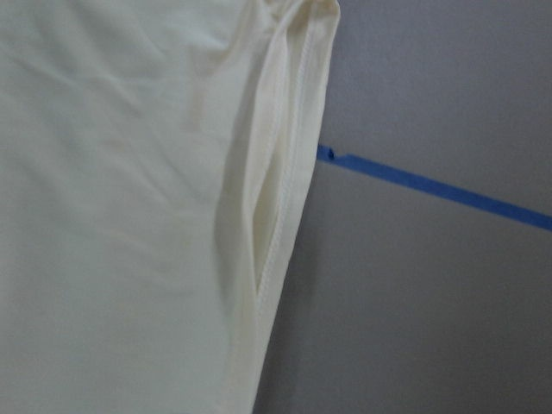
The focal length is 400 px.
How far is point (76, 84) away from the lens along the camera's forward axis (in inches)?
8.60

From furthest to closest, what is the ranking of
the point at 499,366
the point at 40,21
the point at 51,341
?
the point at 499,366
the point at 40,21
the point at 51,341

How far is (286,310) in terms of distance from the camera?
231 mm

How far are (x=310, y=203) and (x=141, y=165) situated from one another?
0.099 meters

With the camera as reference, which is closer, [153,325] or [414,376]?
[153,325]

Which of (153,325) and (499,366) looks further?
(499,366)

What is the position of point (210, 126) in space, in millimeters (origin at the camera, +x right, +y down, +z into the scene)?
(-38, -45, 226)

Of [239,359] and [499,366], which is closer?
[239,359]

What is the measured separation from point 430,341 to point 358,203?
0.096m

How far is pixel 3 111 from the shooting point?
0.205m

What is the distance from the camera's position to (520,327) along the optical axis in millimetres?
258

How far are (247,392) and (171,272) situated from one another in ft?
0.256

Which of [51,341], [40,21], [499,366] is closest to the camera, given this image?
[51,341]

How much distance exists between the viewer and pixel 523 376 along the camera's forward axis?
0.831 ft

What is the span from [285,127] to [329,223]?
6.4 centimetres

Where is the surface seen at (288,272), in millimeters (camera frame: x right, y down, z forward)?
(7, 40, 234)

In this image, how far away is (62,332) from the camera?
204 mm

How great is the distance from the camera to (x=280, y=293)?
231 mm

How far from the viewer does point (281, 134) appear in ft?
0.760

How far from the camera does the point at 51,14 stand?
230 mm

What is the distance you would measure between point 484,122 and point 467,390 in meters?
0.175

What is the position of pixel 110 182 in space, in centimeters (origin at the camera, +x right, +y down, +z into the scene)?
(-8.9, -1.3, 21.4)

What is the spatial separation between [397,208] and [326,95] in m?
0.085
